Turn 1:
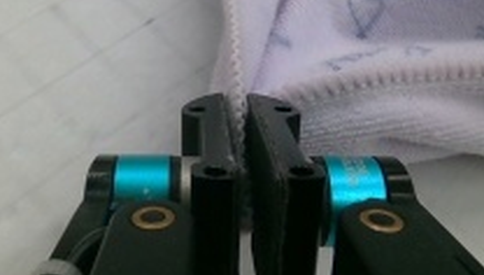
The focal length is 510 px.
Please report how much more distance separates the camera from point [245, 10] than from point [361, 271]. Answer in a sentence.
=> Point [245, 10] is more remote from the camera than point [361, 271] by 7.2 centimeters.
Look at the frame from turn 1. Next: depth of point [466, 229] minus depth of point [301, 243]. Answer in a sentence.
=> The front-to-back separation from point [301, 243] back to point [466, 229] is 6.0 centimeters.
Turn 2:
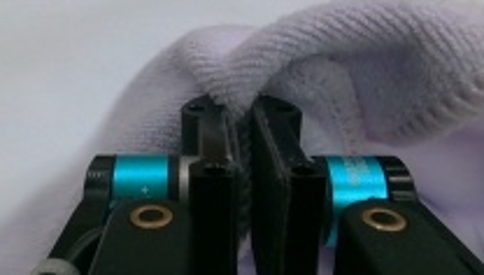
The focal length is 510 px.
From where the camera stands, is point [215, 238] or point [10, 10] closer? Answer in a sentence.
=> Weighing point [215, 238] against point [10, 10] for camera distance, the nearer is point [215, 238].
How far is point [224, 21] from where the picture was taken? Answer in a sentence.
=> The distance from the camera to point [224, 21] is 26.8 centimeters.
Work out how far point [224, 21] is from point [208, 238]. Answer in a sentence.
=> The distance of point [224, 21] from point [208, 238] is about 20.1 centimeters.
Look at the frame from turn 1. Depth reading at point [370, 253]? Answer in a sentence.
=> In camera coordinates, point [370, 253] has a depth of 6.8 centimeters.
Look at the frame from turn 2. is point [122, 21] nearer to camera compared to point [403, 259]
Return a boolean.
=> False
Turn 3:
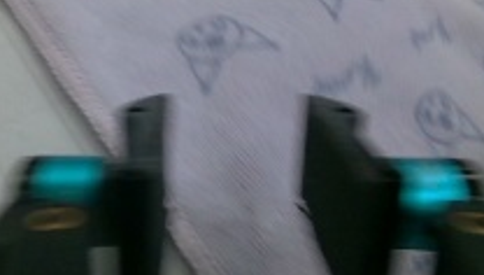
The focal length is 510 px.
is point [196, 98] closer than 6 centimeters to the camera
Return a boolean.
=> False
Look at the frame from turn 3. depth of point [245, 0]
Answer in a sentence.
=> The depth of point [245, 0] is 17.7 centimeters.
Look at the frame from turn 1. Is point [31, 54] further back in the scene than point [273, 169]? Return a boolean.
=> True
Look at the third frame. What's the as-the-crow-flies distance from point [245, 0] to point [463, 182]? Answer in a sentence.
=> The Euclidean distance from point [245, 0] to point [463, 182] measures 11.5 centimeters.
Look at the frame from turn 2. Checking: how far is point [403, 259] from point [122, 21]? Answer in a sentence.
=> Measured point to point, point [403, 259] and point [122, 21] are 20.8 centimeters apart.
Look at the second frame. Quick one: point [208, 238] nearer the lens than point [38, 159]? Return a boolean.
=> True
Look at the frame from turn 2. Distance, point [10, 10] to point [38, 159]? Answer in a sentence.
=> In the real scene, point [10, 10] and point [38, 159] are separated by 8.5 centimeters, point to point.
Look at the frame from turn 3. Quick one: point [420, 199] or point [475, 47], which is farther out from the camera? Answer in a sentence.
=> Between point [475, 47] and point [420, 199], the greater distance from the camera belongs to point [475, 47].
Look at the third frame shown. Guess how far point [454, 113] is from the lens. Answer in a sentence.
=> Looking through the camera, point [454, 113] is about 17.7 centimeters away.
